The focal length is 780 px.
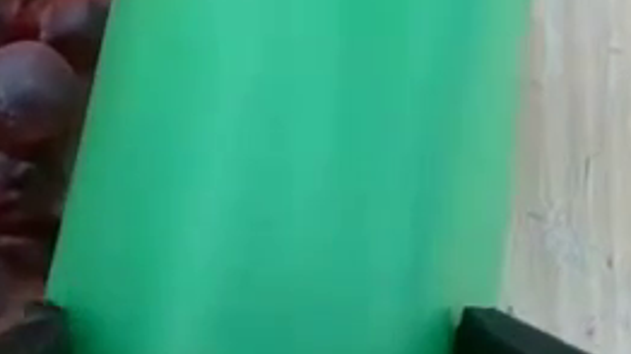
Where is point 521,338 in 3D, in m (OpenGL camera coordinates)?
(0.023, -0.019, -0.095)

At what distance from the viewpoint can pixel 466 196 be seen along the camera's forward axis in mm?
103

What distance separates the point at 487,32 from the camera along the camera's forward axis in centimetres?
10.9

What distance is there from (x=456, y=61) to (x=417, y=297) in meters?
0.031

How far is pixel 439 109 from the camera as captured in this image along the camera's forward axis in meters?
0.101

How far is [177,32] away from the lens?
9.9cm

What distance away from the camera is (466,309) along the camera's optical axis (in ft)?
0.349

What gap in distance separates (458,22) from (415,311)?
0.038m

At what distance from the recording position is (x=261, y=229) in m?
0.090

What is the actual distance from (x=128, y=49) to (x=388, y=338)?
0.050 metres

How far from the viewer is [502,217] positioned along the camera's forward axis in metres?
0.111

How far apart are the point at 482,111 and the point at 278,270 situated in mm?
37

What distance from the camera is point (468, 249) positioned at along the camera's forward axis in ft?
0.337

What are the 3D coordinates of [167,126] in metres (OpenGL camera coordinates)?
(-0.019, 0.006, -0.095)

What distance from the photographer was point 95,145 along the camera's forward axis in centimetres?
10.3

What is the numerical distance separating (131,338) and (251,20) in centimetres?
4.1

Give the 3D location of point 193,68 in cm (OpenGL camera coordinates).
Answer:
(-1.6, 1.4, -9.6)

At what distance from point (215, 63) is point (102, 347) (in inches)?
1.48
